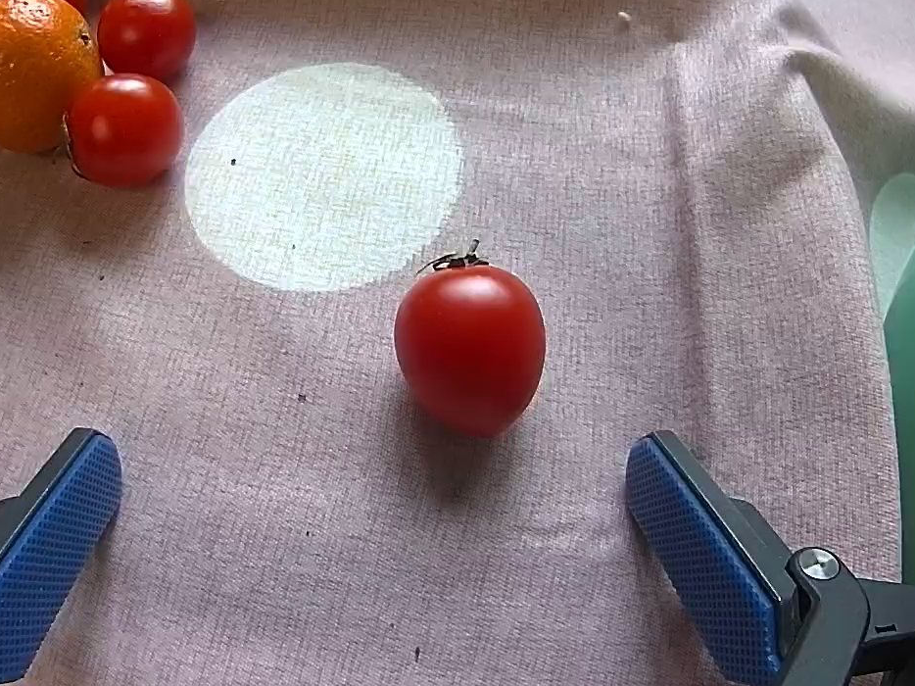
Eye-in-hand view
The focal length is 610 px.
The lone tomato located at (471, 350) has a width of 2.9 centimeters.
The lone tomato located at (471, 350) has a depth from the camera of 9.8 centimeters.
